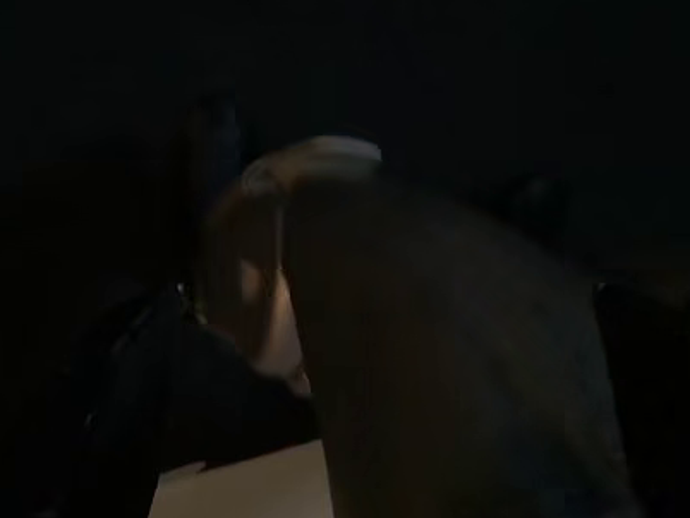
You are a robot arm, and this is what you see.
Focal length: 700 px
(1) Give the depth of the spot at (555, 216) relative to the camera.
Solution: About 67.5 cm.
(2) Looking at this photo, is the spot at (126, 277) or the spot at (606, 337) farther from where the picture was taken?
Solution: The spot at (126, 277).
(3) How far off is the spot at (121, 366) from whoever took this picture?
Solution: About 8.6 cm.
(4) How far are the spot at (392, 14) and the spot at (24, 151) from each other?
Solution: About 32.5 cm.
